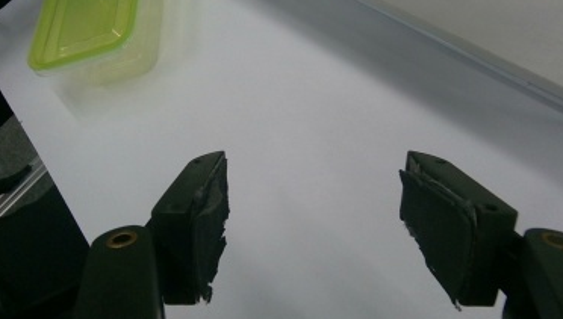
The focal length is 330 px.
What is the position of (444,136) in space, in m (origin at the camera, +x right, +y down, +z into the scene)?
(0.107, -0.015, 0.214)

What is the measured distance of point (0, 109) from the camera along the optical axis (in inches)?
44.76

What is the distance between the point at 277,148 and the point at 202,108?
81 mm

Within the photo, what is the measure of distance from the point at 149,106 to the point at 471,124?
26.0 centimetres

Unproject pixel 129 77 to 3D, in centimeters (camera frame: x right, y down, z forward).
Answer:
(-14.7, -7.9, 31.8)

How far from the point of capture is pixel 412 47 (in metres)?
0.243

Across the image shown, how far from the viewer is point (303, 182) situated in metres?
0.232

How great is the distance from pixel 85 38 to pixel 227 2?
0.132 meters

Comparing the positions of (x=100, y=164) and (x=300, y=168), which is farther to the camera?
(x=100, y=164)

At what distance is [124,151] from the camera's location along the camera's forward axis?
288 mm

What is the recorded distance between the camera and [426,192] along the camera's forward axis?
0.088m

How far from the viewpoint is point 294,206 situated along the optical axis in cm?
22.8

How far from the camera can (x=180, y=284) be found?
7.4 cm

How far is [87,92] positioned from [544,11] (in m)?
0.383

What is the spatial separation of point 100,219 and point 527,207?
0.302 metres

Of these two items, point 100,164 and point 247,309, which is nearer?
point 247,309

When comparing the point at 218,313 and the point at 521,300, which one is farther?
the point at 218,313

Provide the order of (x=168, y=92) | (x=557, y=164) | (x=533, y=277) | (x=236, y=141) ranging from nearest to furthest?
(x=533, y=277) → (x=557, y=164) → (x=236, y=141) → (x=168, y=92)

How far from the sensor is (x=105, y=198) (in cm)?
27.6

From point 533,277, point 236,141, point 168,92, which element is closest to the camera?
point 533,277

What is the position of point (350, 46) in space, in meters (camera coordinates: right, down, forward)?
(0.055, -0.090, 0.260)

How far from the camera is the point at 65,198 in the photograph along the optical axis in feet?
0.944

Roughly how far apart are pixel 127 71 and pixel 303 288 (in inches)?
10.23
